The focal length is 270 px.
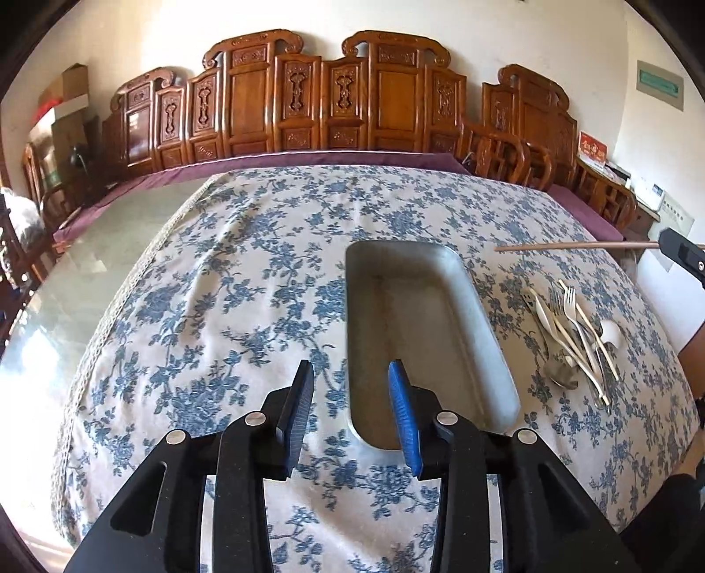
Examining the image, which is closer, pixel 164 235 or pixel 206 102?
pixel 164 235

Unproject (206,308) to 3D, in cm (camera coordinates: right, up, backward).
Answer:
(-16.7, -1.0, -27.9)

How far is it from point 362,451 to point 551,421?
0.188m

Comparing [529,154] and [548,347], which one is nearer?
[548,347]

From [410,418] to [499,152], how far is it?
1.069m

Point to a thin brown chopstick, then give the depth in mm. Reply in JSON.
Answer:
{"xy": [573, 246], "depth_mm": 424}

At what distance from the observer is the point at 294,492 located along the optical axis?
0.157 meters

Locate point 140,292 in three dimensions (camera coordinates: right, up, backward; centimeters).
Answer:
(-29.4, 1.1, -29.2)

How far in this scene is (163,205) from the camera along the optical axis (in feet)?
1.608

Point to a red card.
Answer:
[592, 149]

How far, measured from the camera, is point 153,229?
1.357 ft

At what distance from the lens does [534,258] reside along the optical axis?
37.9cm

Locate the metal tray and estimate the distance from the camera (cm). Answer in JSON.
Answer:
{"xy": [422, 282], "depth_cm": 31.7}

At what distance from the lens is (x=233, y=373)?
227 millimetres

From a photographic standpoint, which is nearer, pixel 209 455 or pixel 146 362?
pixel 209 455

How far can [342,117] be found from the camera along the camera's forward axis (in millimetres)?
1058

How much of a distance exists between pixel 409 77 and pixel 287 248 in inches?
47.19

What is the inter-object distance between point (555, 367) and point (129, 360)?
47.6 cm

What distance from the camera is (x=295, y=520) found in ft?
0.468

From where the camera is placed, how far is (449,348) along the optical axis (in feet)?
0.837

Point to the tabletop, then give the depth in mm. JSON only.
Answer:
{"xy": [247, 264], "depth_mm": 337}
